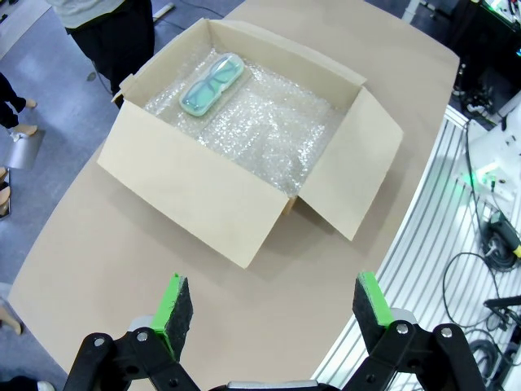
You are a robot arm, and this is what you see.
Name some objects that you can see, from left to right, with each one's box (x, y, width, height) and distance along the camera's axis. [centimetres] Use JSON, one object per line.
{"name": "open cardboard box", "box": [98, 20, 304, 248], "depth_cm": 43.9}
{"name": "clear bubble wrap", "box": [144, 49, 201, 148], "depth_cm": 55.7}

